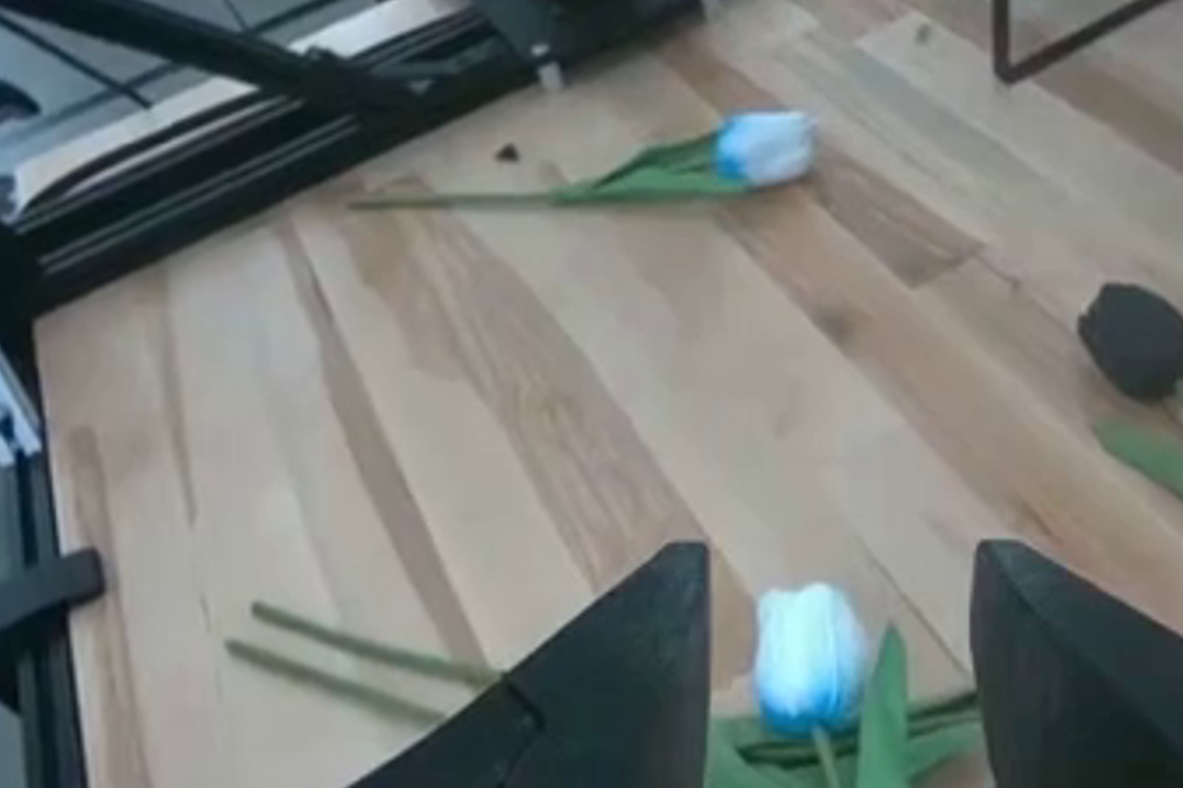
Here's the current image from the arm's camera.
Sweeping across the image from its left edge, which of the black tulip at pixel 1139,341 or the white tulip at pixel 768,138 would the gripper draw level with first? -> The white tulip.
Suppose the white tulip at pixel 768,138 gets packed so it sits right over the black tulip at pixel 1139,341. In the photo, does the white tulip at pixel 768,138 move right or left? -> Right.
